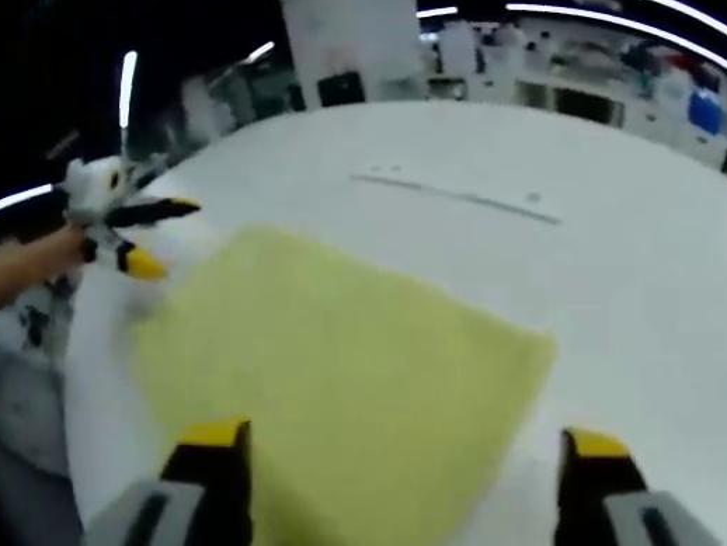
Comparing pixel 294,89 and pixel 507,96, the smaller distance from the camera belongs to pixel 507,96.
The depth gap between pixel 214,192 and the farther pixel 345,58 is 1.6 m.
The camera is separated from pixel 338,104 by 2.3 m.
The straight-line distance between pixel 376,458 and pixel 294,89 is 3.6 m.
